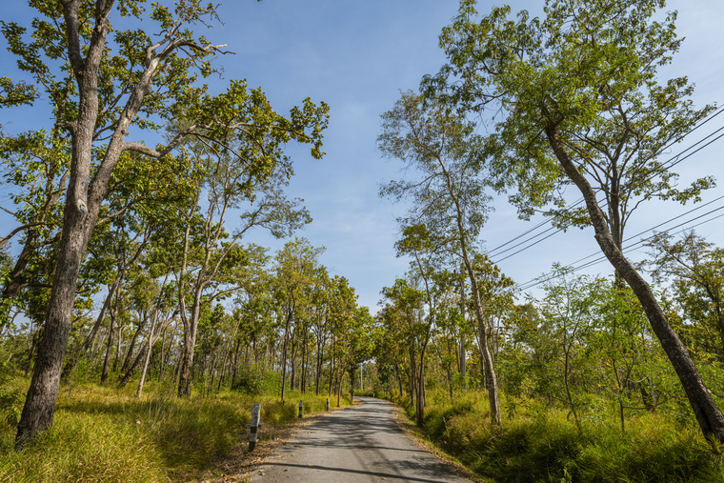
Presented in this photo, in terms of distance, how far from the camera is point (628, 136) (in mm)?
11820

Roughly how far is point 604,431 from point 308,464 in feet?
19.6

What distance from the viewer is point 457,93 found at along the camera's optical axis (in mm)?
9305

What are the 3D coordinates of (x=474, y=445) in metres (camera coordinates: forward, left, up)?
(8.42, -3.17, -5.73)

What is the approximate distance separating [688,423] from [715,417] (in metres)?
0.95

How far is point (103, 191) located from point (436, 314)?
12665 mm

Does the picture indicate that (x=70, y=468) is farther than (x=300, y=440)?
No

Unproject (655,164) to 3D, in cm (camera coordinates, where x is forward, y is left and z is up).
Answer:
(1190, -1167, 306)

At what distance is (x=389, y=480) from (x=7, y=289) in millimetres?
12325

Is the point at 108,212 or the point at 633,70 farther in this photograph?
the point at 108,212

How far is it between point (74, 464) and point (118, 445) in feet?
2.29

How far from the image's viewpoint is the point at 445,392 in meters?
19.4

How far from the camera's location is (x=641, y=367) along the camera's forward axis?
573cm

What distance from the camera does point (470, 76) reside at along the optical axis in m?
9.04

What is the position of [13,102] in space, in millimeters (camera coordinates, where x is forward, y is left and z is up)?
(9055, 10524, 4204)

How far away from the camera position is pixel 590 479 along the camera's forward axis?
190 inches

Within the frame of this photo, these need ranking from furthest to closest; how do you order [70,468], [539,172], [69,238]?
[539,172], [69,238], [70,468]

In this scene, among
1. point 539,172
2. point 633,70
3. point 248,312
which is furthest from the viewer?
point 248,312

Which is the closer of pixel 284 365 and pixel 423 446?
pixel 423 446

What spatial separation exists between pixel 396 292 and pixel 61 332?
13.6m

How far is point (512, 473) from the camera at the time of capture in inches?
246

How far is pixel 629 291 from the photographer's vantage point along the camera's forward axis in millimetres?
6383

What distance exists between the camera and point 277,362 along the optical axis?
119 feet
